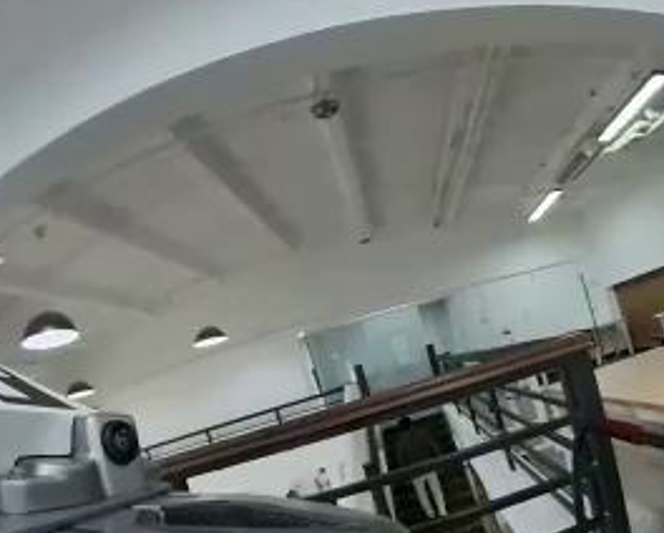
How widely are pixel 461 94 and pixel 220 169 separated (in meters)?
2.726

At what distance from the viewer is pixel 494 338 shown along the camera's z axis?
6.182m

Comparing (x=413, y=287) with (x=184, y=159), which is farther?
(x=413, y=287)

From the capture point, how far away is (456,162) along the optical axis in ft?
16.532

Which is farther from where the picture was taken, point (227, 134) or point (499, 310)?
point (499, 310)

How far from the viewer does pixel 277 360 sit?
7.307m

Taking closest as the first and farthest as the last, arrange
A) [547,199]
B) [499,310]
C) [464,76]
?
[464,76], [547,199], [499,310]

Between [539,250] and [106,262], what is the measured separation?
7.173 metres

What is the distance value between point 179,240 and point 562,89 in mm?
5493

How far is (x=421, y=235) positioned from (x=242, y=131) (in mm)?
3909

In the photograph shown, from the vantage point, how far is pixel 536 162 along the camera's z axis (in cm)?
520.5

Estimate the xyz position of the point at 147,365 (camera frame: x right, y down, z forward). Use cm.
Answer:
(-378.6, 180.4, 760.4)

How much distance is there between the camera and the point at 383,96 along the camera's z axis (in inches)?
151.14

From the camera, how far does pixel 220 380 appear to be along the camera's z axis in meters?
7.401

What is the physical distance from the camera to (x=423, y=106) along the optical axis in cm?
403.3

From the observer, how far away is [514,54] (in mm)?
3027

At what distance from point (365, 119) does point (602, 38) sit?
2.993 metres

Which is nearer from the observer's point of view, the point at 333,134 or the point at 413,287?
the point at 333,134

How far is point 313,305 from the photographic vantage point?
7.311 metres

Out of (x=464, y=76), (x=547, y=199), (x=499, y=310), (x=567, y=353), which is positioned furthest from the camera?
(x=499, y=310)

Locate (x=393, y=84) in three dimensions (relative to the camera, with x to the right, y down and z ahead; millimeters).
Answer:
(508, -1762, 3657)

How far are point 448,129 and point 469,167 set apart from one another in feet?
3.045

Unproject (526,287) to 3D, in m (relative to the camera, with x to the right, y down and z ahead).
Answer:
(3.471, 0.268, 6.309)
